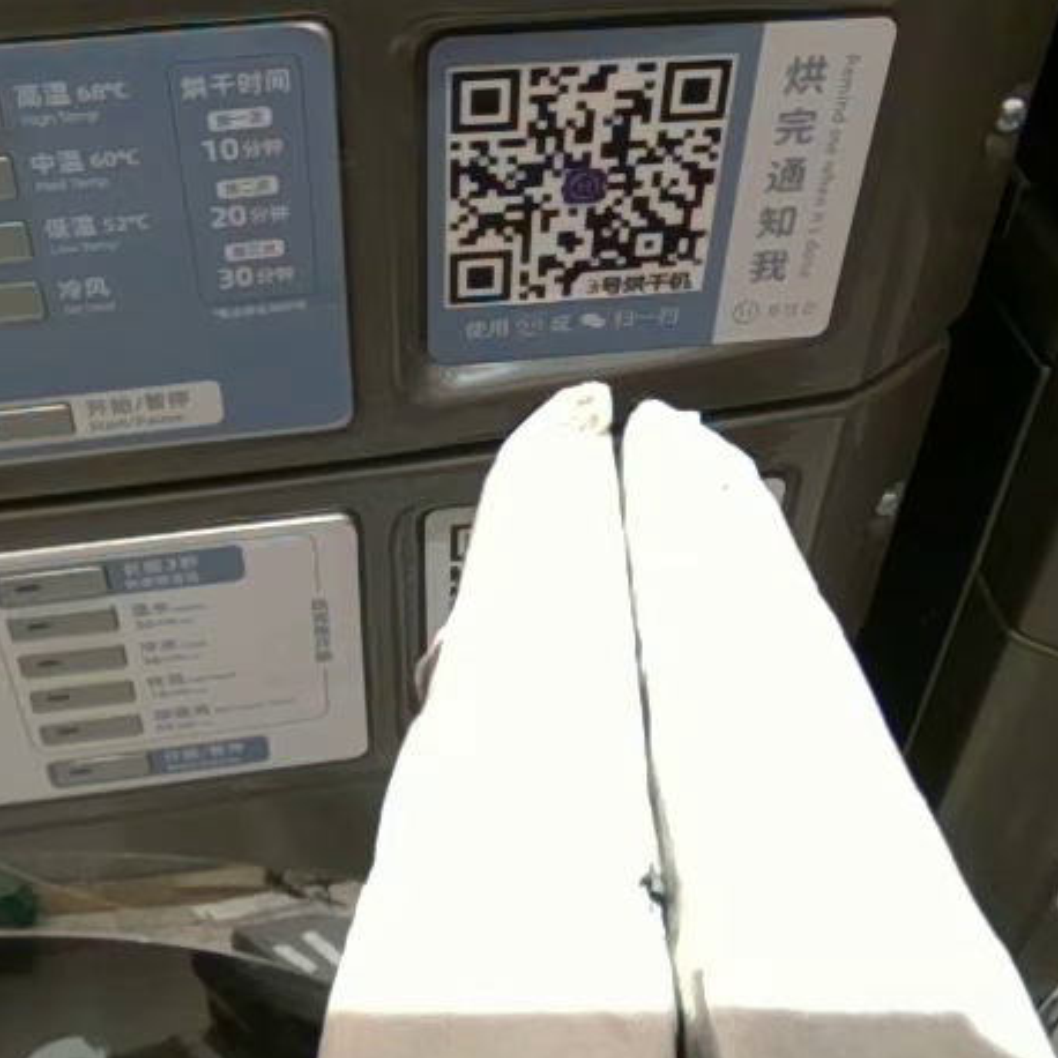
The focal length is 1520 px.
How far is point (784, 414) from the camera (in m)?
0.404
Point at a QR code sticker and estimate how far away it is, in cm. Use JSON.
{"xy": [583, 137], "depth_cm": 32.9}
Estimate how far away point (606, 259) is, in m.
0.354
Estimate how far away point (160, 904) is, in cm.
53.7
